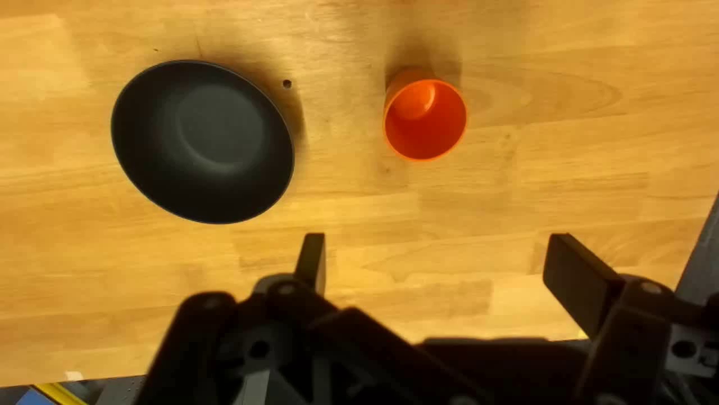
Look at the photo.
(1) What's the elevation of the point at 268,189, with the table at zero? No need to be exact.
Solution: 0.05 meters
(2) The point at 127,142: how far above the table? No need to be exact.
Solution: 0.05 meters
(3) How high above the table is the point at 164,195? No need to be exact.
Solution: 0.05 meters
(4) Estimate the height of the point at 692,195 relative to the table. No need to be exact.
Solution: 0.00 meters
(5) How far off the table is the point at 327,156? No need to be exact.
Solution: 0.00 meters
